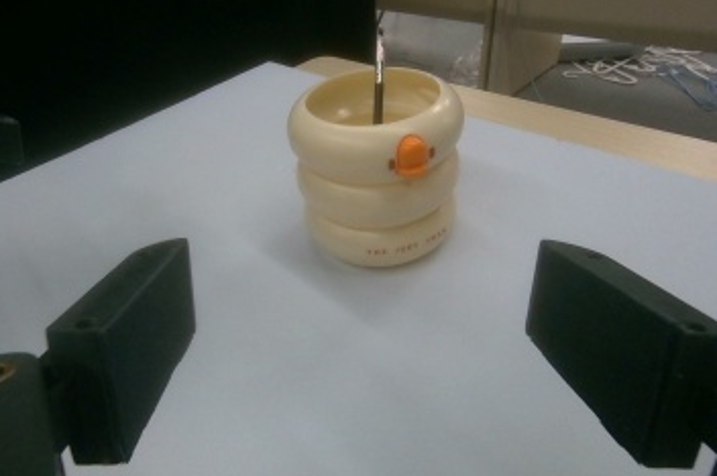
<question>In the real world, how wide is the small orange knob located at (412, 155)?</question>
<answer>1.8 centimeters</answer>
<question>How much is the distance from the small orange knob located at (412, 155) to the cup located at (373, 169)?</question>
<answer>2.1 centimeters</answer>
